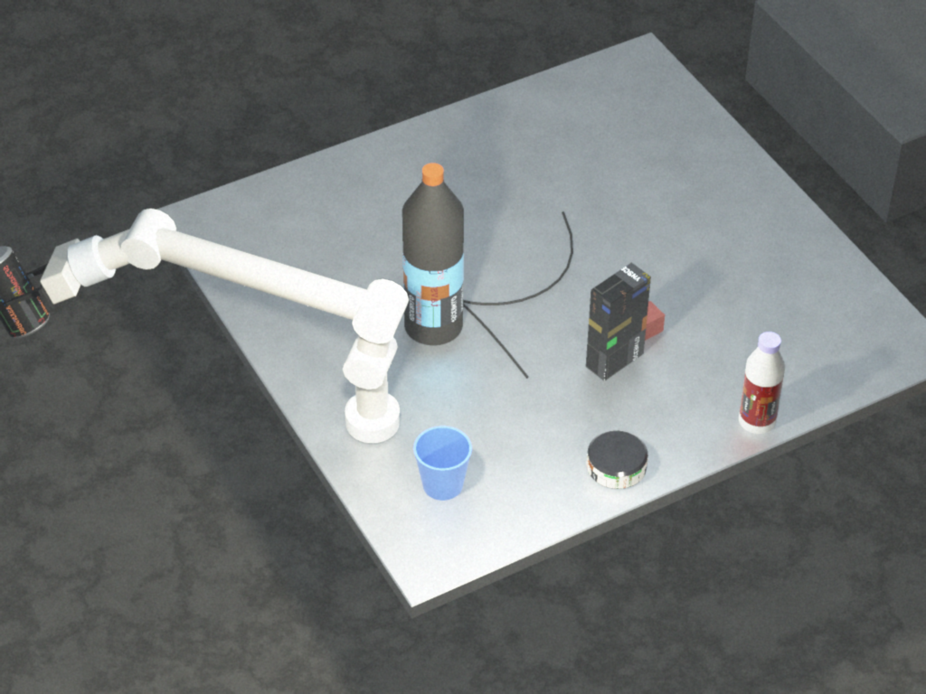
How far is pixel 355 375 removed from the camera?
308.7cm

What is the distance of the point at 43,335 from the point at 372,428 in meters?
1.281

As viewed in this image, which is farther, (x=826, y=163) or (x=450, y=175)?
(x=826, y=163)

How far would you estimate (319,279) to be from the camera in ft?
10.007

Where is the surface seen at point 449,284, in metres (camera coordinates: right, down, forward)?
(-0.019, -0.091, 3.226)

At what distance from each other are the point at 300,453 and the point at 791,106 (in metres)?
1.329

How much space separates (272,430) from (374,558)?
105.5 centimetres

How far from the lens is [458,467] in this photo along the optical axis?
3048 millimetres

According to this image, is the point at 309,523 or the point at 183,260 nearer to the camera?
the point at 183,260

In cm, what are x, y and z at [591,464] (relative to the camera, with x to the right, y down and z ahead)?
(18.0, 16.3, 311.5)

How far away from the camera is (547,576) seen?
3859 mm

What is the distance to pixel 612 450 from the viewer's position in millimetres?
3127

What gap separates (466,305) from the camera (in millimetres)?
3361

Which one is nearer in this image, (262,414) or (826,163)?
(262,414)

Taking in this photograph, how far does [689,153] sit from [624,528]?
0.717 m

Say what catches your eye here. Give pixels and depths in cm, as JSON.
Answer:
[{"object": "can", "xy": [617, 459], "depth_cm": 311.6}, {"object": "bottle", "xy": [433, 260], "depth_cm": 318.1}]

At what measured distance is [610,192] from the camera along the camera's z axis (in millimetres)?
3538

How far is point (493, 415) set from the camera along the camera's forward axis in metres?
3.217
